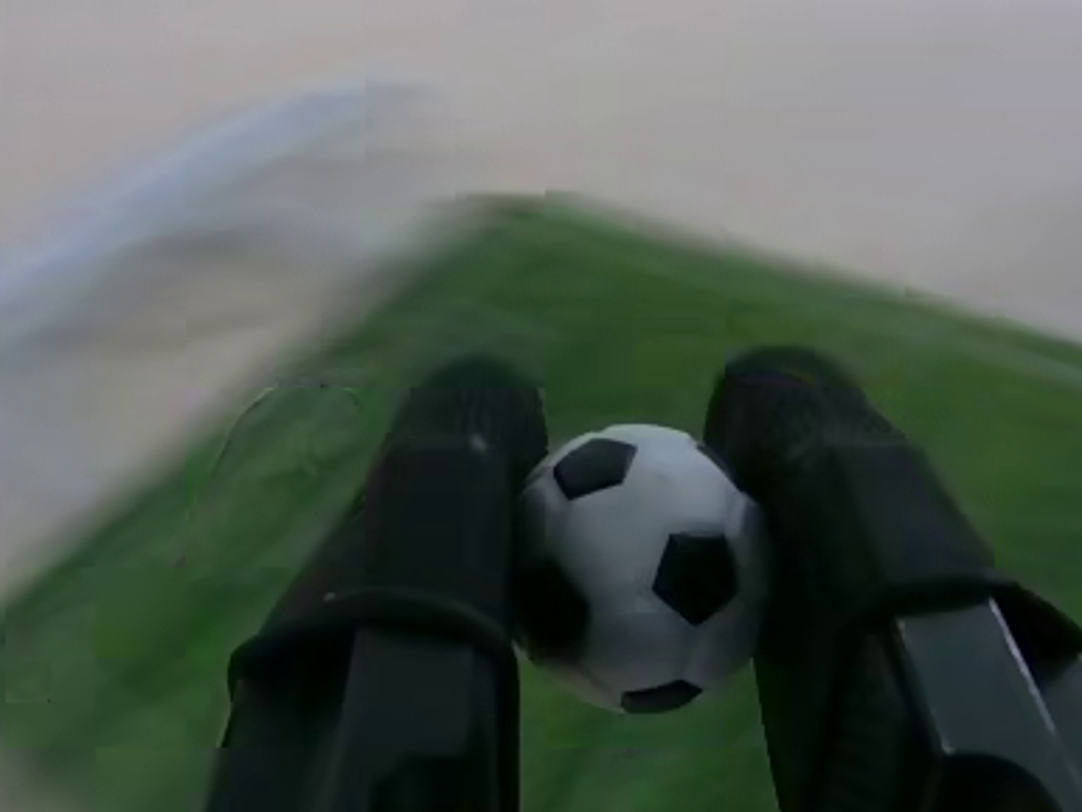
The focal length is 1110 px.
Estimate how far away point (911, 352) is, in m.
0.245
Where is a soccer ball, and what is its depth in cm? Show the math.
Pixel: (642, 560)
Opposite edges: (639, 712), (650, 426)
Apparent size = sqrt((650 - 639)^2 + (712 - 426)^2) = 286 px
Physical size ≈ 2.1 cm
Depth = focal length * physical size / apparent size = 1110 * 2.1 / 286 = 8.2 cm
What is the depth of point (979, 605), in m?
0.066
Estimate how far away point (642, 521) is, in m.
0.078
